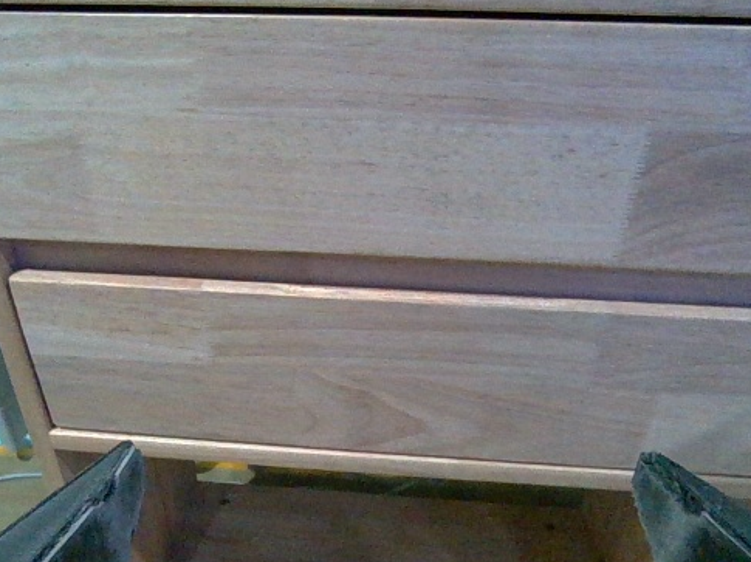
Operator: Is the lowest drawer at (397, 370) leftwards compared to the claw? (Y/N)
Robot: N
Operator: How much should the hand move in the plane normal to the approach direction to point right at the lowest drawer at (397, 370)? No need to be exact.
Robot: You'd move 0.04m to the right and 0.16m down.
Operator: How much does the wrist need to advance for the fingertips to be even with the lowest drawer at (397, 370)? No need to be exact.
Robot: Close to 0.27m.
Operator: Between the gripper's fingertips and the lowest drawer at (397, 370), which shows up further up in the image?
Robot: The lowest drawer at (397, 370) is further up in the image.
